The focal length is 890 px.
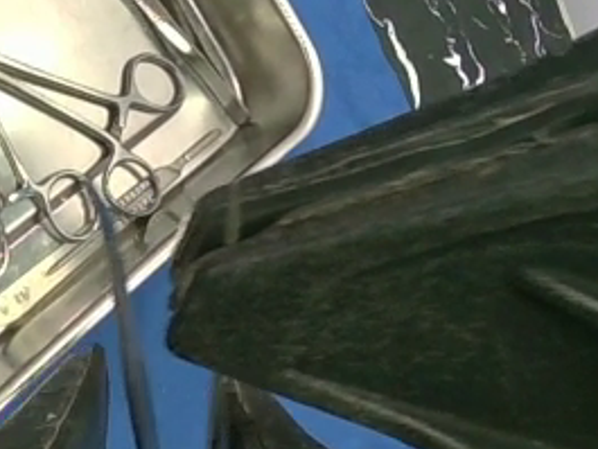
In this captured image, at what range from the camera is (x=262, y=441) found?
102 mm

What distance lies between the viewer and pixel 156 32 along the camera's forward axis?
37.6cm

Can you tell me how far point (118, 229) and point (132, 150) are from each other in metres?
0.035

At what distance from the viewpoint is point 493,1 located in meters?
0.537

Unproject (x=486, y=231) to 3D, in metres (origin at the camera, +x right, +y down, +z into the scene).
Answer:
(0.017, 0.001, 0.088)

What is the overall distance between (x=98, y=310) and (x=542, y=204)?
9.32 inches

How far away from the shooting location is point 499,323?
94mm

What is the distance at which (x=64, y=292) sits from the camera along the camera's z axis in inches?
13.13

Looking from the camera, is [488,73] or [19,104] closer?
[19,104]

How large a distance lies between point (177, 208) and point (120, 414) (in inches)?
3.47

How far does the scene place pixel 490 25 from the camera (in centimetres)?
53.4

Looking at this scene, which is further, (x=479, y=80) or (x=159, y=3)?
(x=479, y=80)

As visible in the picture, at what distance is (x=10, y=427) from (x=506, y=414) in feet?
0.188

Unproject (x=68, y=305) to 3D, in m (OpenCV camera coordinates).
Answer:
(-0.087, 0.031, 0.326)

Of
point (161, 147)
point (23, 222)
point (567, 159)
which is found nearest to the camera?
point (567, 159)

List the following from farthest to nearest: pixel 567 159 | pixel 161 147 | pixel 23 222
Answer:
pixel 161 147 → pixel 23 222 → pixel 567 159

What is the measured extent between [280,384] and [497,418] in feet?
0.079

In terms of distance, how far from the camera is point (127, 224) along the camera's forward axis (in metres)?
0.357

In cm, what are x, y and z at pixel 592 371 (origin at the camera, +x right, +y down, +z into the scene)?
(3.0, 1.5, 9.7)

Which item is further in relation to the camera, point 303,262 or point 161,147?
point 161,147

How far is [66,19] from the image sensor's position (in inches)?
13.72

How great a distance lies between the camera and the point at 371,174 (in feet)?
0.318
